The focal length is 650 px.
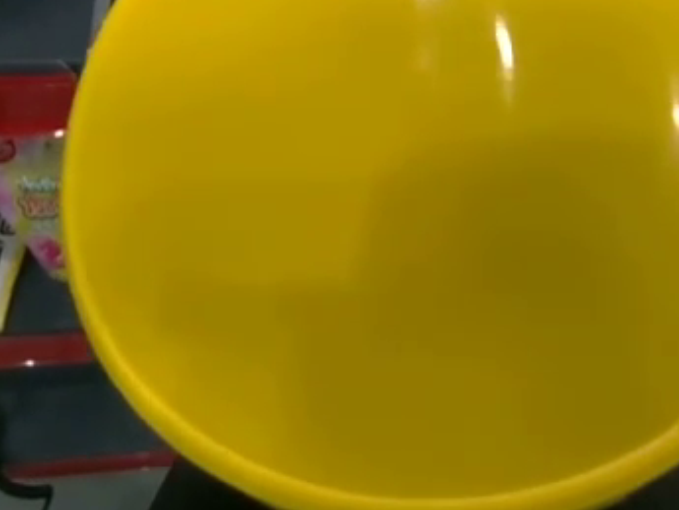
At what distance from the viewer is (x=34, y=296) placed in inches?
31.00

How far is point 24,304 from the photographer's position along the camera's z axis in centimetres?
78.2

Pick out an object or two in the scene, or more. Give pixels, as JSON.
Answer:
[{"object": "yellow-lidded can", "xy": [449, 211]}]

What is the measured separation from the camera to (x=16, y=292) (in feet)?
2.580

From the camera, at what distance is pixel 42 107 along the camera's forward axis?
0.407 metres

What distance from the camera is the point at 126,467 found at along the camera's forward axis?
1151 mm

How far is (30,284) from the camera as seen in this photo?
2.602ft

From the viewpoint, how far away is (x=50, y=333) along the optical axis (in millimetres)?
769
